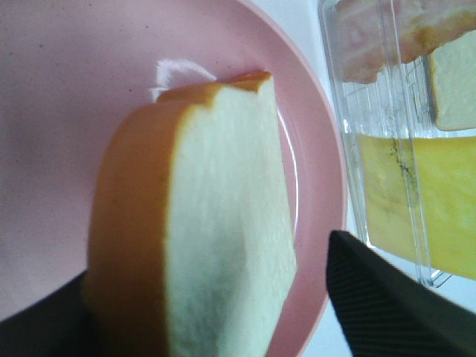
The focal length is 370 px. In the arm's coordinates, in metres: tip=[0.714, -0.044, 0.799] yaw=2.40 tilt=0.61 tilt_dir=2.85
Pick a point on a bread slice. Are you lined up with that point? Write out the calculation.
Bread slice: at (451, 61)
Spot straight below the gripper: (163, 216)
Offset right in the picture ≈ 0.211 m
Offset up in the picture ≈ 0.091 m
Picture right, in the arm's axes = (cos(yaw), sin(yaw)) = (cos(2.40), sin(2.40)) = (-0.737, 0.675)
Picture up, in the arm's axes = (-sin(yaw), cos(yaw)) = (-0.675, -0.737)
Move = offset right × picture right + offset up × picture up = 0.211 × (-0.737, 0.675) + 0.091 × (-0.675, -0.737) = (-0.217, 0.075) m
New position = tip + move = (0.714, -0.044) + (-0.217, 0.075) = (0.497, 0.031) m
Distance to move = √((-0.217)² + 0.075²) = 0.230 m
Lined up (within 0.02 m)? 0.230 ≥ 0.02, so no
